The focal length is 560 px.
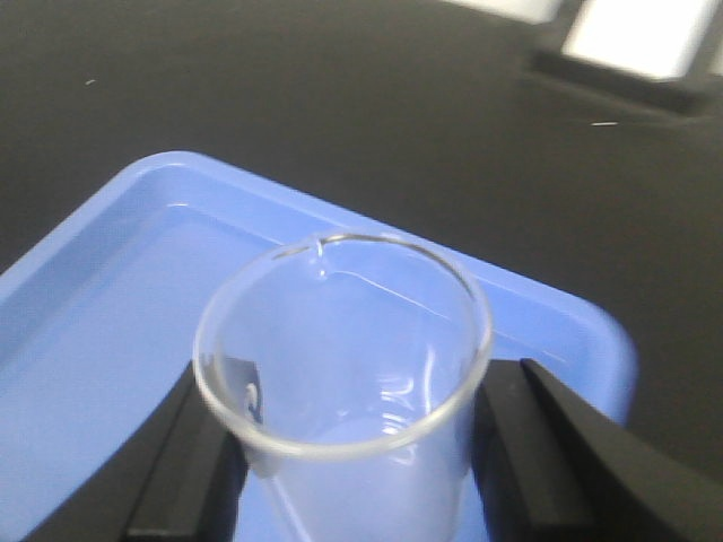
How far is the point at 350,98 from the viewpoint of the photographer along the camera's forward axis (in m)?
0.482

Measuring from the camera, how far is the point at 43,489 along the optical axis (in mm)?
270

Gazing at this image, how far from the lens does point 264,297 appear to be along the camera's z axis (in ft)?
0.404

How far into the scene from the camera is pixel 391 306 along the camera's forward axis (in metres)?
0.126

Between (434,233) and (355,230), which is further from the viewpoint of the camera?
(434,233)

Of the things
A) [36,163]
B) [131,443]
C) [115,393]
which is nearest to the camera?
[131,443]

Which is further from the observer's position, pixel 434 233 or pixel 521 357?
pixel 434 233

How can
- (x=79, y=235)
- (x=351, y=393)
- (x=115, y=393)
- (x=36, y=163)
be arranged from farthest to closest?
(x=36, y=163), (x=79, y=235), (x=115, y=393), (x=351, y=393)

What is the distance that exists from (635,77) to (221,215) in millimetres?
357

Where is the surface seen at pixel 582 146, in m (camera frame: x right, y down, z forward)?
(0.176, -0.085, 0.451)

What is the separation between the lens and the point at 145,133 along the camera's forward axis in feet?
1.457

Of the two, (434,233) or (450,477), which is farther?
(434,233)

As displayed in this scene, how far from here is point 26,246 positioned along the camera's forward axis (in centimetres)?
36.7

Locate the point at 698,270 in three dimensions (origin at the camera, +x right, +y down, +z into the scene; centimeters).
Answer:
(22.1, 1.2, 37.2)

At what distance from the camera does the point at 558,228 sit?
1.281 ft

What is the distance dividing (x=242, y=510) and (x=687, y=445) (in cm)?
23.0

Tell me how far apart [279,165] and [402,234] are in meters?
0.122

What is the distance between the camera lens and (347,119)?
0.464 meters

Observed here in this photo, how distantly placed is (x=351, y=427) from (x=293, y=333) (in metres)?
0.028

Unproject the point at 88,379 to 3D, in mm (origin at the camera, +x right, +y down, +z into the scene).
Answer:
(-147, 69, 305)

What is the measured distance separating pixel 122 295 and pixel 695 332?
346 mm

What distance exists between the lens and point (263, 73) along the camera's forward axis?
502mm

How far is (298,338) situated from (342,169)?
0.303m
